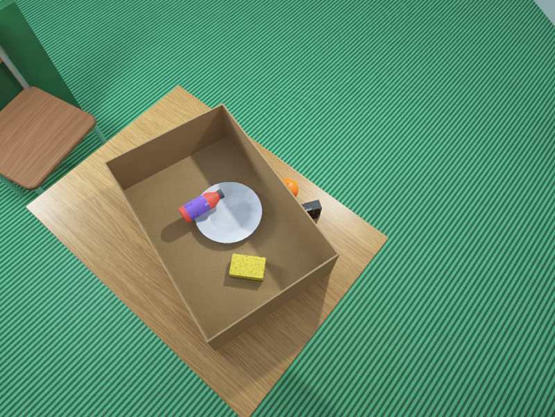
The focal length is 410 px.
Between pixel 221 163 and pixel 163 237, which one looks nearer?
pixel 163 237

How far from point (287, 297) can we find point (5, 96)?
1714mm

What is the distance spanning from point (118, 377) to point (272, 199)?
1.17 m

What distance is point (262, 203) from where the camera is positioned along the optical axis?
4.340ft

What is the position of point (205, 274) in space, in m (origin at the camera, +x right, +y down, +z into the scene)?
(-0.216, 0.195, 1.216)

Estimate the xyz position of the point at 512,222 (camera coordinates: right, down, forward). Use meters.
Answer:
(1.272, 0.073, 2.216)

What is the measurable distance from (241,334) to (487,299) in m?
1.45

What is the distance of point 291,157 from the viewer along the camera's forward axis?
93.02 inches

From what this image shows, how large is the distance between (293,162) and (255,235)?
1.14 m

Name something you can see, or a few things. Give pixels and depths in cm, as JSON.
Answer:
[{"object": "bottle", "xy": [200, 205], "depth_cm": 123.1}, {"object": "plate", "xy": [231, 214], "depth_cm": 129.9}, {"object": "sponge", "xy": [248, 267], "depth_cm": 119.6}]

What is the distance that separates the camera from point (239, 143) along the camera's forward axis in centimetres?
134.0

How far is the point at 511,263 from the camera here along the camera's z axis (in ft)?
6.93

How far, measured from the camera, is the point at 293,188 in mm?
1282

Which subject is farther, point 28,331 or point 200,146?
point 28,331

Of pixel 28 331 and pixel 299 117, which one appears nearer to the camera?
pixel 28 331

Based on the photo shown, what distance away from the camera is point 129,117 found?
246.1cm

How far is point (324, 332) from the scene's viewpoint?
1.94 m

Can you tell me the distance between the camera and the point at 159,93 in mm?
2545
